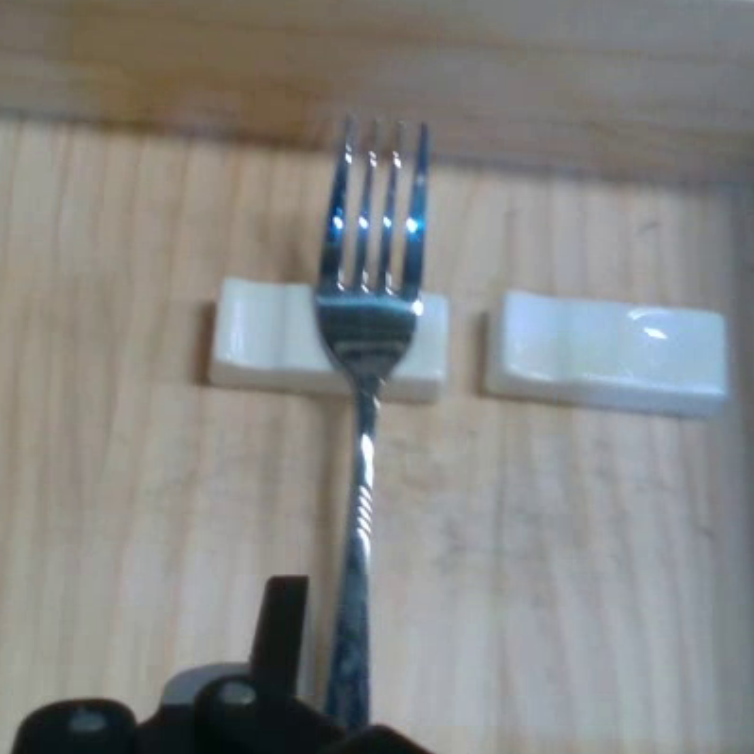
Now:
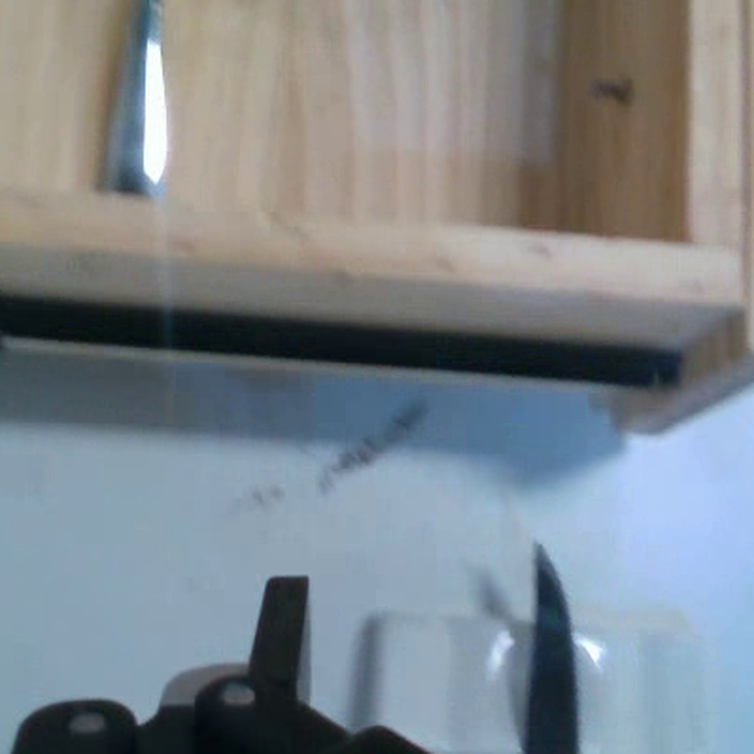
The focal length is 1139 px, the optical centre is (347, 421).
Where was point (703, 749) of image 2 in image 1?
out of view
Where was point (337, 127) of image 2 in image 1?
[556, 712]
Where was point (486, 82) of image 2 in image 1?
[714, 653]
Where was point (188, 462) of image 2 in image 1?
out of view
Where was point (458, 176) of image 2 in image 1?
out of view
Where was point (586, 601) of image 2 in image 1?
out of view
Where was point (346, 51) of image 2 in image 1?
[559, 620]
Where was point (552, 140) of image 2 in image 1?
out of view
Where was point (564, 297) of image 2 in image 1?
out of view
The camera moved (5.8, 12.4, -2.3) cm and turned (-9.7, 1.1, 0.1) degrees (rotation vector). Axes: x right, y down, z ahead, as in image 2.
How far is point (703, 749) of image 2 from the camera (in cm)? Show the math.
In image 1: out of view, so can't triangulate
Depth by eye ~ 34.2 cm
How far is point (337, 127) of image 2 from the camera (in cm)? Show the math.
In image 1: (556, 712)
Lens distortion: small
With the camera's turn undone = (556, 712) rotated by (9.7, -1.1, -0.1) degrees = (528, 512)
Parallax in y = 512 - 127 = 385 px
Pixels from centre = 512 - 421 = 91 px
Depth = (focal length * move down - pixels from centre * move ahead) / parallax = (1139 * 12.4 - 91 * (-2.3)) / 385 = (14123.6 - (-209.3)) / 385 = 14332.9 / 385 = 37.2 cm
